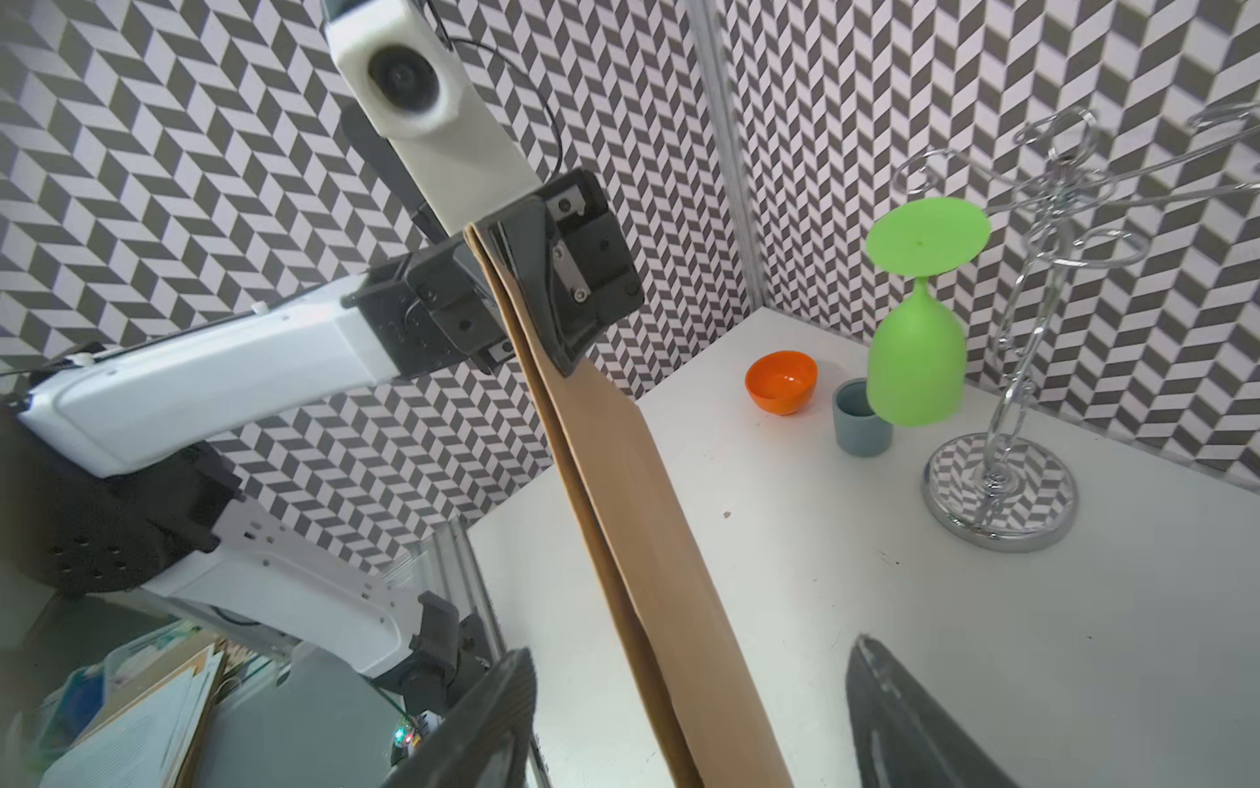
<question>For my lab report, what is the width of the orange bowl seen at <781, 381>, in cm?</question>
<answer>Roughly 10.8 cm.</answer>
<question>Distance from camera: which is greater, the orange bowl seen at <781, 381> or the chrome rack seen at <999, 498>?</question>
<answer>The orange bowl.</answer>
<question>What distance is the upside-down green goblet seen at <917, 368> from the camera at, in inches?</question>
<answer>Roughly 14.6 in.</answer>
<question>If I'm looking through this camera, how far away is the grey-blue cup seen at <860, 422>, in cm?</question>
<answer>Roughly 55.2 cm.</answer>
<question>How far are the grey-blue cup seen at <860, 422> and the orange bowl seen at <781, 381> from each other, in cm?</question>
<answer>Roughly 19.1 cm.</answer>
